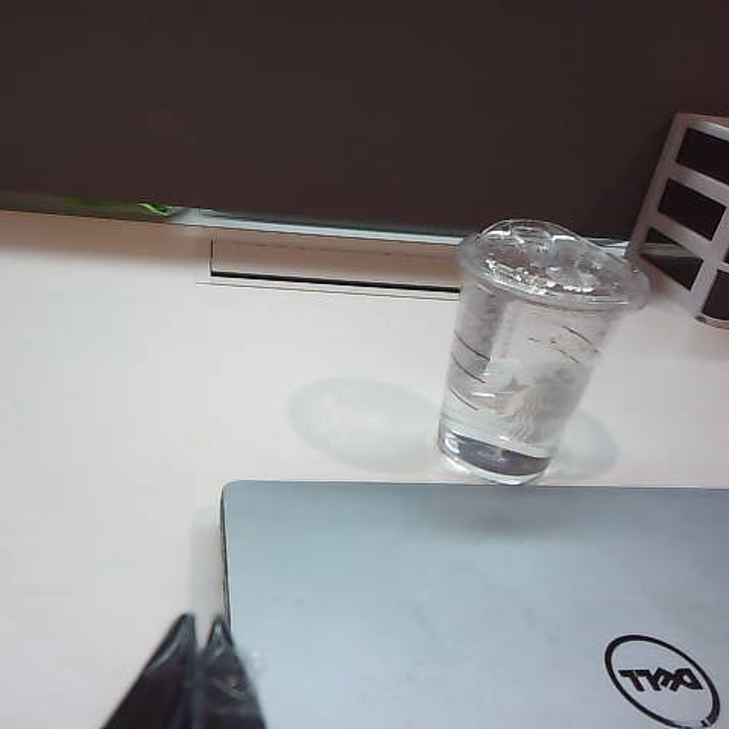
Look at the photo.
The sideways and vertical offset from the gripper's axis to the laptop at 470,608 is 8.8cm right and 14.0cm down.
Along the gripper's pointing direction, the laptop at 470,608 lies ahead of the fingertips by 13.2cm.
